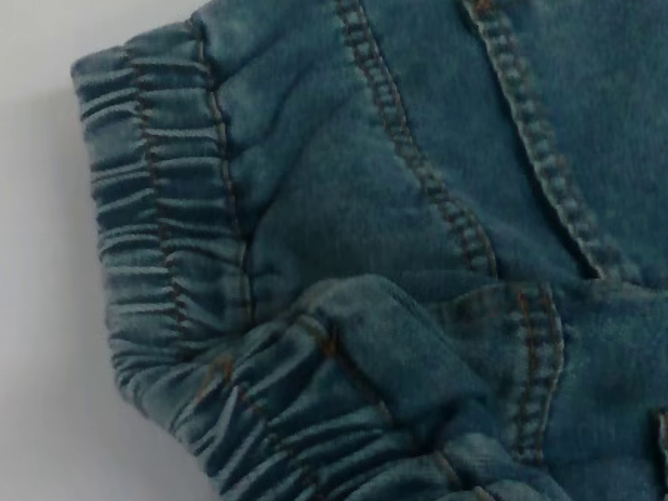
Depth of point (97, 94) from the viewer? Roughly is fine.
~27 centimetres

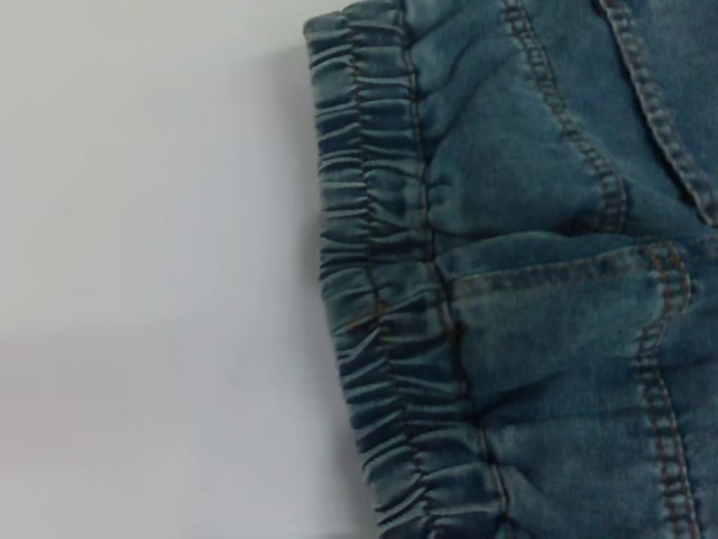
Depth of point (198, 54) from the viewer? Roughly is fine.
~30 centimetres

